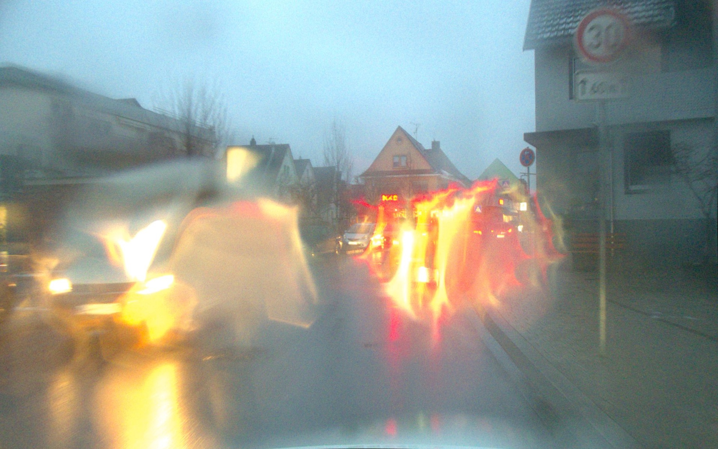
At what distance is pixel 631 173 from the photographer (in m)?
16.7

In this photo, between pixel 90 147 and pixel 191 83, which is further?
pixel 90 147

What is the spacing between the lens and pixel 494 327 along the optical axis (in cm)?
880

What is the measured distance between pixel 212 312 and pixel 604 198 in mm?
13418

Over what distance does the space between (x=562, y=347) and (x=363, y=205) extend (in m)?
38.8

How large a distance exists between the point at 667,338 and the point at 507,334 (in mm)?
1974

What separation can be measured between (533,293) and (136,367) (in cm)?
812

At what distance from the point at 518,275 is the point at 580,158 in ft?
15.3

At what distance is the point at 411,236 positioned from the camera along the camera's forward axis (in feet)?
58.0

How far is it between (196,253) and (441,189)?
66825 millimetres

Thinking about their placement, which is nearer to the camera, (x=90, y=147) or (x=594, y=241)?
(x=594, y=241)

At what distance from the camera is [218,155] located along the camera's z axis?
1853 centimetres

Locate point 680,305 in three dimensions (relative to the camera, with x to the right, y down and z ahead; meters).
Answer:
(5.37, 1.37, 10.27)

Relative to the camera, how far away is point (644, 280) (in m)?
13.8

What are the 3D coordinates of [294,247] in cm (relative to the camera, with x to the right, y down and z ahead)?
(-311, 112, 2664)

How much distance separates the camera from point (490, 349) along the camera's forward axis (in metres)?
7.30

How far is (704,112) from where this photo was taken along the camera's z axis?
1564 centimetres

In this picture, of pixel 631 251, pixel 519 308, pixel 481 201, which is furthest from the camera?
pixel 481 201

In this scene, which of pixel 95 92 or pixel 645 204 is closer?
pixel 645 204

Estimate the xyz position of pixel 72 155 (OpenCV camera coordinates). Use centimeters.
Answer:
(-1943, -411, 4016)

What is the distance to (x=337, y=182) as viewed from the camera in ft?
105

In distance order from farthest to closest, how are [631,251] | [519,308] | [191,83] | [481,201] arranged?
1. [481,201]
2. [191,83]
3. [631,251]
4. [519,308]

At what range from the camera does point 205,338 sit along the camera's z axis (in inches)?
322
